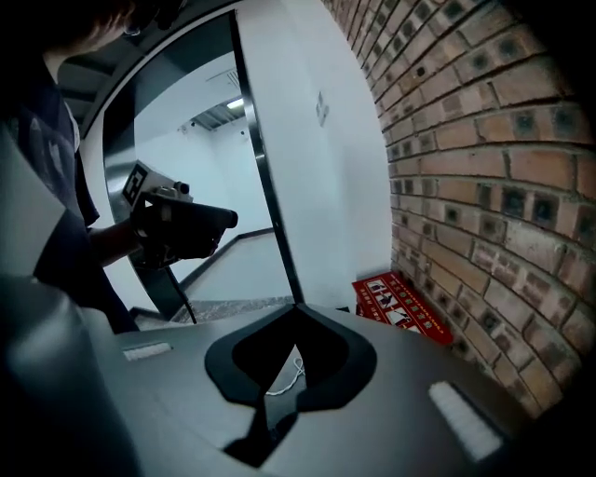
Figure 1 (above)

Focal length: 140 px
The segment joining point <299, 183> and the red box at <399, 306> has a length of 672 millimetres.
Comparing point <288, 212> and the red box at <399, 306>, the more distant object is point <288, 212>.
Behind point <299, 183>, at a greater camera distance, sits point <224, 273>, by 1555 millimetres.
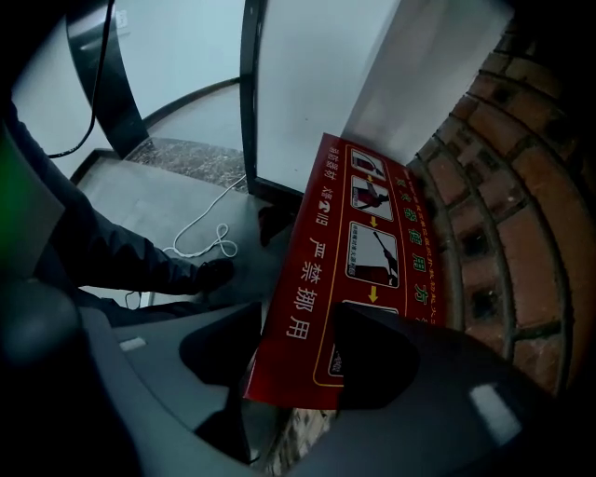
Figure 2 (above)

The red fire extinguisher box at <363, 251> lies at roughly 133 millimetres from the camera.
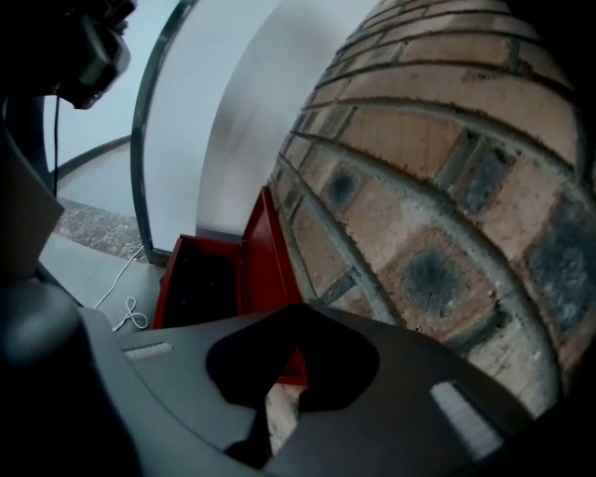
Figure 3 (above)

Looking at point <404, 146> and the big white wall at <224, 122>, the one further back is the big white wall at <224, 122>.
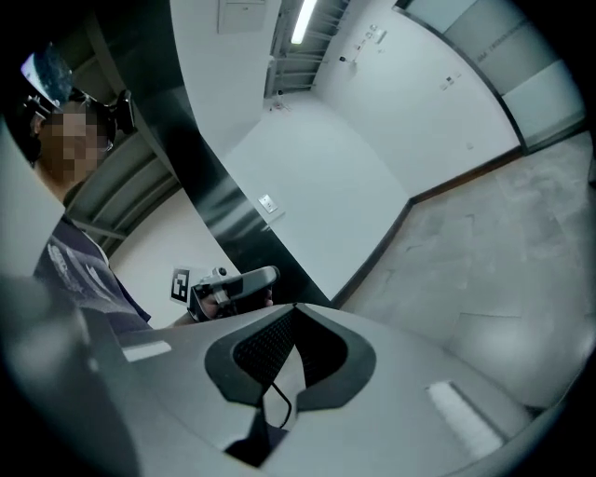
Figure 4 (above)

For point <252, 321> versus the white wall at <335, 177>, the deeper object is the white wall at <335, 177>.
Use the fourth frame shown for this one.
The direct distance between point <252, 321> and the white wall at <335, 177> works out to 2175 millimetres.
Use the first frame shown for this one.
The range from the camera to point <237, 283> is 1850 millimetres.
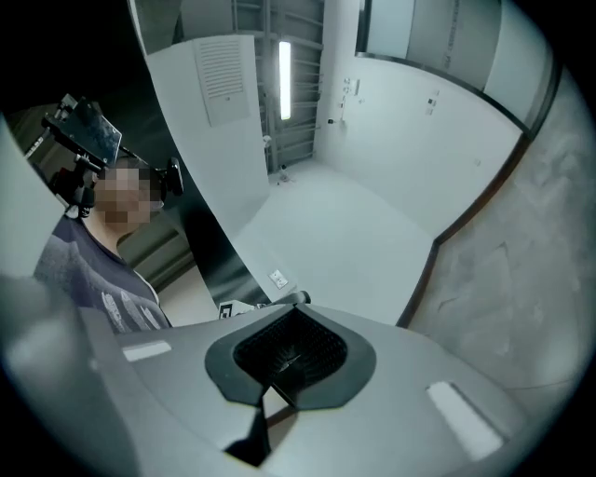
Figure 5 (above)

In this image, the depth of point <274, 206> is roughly 2285 millimetres.
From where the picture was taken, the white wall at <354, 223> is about 2135 millimetres away.
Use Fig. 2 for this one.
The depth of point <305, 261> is 120 millimetres.
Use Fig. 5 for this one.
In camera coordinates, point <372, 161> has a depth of 2252 millimetres.
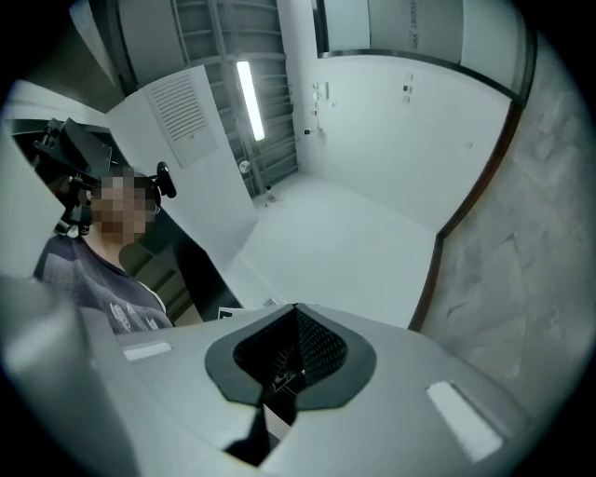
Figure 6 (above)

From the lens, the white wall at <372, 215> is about 2225 millimetres away.
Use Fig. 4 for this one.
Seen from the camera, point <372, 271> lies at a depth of 1757 millimetres.
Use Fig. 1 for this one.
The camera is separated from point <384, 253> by 587 millimetres.
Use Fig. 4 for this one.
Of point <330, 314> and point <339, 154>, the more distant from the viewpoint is point <339, 154>.
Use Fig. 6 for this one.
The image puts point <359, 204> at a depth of 2419 millimetres.
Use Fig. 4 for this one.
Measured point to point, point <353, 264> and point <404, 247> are 745 millimetres apart.
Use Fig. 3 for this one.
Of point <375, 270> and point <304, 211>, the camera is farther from point <304, 211>.
